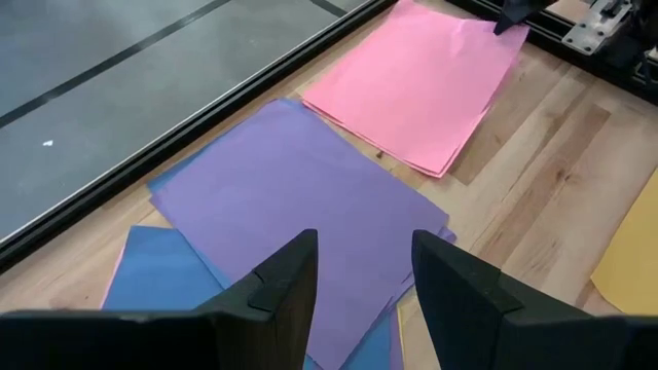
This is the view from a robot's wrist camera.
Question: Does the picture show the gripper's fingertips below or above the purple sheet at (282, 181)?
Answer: In the picture, the gripper's fingertips are below the purple sheet at (282, 181).

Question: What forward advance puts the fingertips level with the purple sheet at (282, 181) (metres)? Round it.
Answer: 0.32 metres ahead.

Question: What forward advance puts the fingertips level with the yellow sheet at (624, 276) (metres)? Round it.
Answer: 0.23 metres ahead.

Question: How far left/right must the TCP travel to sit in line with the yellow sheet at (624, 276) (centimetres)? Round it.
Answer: For the yellow sheet at (624, 276): 33 centimetres right.

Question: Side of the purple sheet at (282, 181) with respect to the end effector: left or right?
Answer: Confirmed: left.

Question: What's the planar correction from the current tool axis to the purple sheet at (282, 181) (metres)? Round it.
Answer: Move the gripper 0.08 metres left and 0.09 metres down.

